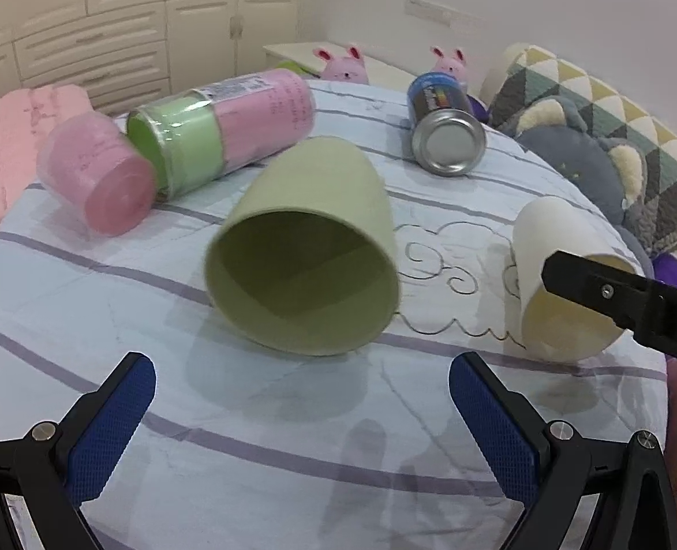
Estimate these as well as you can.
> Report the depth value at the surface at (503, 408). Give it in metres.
The camera is 0.08 m from the surface at (503, 408).
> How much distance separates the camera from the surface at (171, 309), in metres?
0.16 m or so.
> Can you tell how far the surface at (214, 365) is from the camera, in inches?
Depth: 6 in.
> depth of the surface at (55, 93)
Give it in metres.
Looks like 0.84 m.
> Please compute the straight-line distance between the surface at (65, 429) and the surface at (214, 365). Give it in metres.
Somewhere around 0.09 m.
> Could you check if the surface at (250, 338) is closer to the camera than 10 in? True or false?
True
